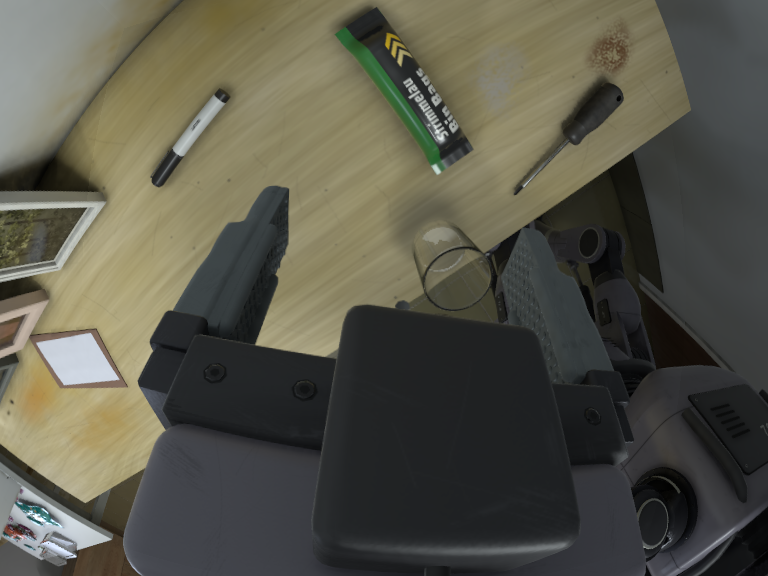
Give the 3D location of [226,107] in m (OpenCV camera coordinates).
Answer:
(-0.173, -0.198, 0.366)

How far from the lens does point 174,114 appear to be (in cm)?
35.8

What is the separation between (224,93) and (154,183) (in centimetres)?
13.2

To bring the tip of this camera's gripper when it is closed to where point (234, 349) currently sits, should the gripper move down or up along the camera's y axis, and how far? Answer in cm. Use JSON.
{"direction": "down", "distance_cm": 3.5}

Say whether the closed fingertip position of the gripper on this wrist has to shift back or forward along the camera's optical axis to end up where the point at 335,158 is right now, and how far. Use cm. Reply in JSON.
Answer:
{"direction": "forward", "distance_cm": 25.8}

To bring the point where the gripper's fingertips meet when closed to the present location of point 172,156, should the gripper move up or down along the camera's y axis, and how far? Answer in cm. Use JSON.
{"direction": "up", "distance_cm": 12.4}

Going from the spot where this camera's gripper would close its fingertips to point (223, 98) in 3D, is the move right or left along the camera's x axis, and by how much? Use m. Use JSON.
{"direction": "left", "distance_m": 0.177}

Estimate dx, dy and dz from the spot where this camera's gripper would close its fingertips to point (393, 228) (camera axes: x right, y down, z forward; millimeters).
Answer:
(4, -51, 312)

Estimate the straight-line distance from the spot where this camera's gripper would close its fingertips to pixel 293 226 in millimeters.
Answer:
321

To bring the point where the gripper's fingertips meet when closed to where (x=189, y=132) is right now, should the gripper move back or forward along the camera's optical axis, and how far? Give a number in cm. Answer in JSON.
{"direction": "forward", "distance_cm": 20.1}

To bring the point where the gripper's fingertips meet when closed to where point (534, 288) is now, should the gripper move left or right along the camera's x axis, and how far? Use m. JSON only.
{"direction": "right", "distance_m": 0.044}

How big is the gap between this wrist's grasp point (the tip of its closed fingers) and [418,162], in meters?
0.30

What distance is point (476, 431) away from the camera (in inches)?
1.69

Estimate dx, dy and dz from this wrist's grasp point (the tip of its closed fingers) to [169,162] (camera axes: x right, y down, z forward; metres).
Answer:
(-0.249, -0.119, 0.213)

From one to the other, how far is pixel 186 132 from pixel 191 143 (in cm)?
1.4

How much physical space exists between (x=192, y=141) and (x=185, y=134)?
12 mm

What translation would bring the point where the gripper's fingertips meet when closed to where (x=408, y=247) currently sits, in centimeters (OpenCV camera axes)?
(2.3, -2.9, 32.8)

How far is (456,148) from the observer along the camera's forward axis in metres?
0.40

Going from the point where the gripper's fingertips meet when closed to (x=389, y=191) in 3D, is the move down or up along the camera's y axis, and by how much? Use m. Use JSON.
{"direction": "up", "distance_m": 0.091}

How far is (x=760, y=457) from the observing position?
293 millimetres
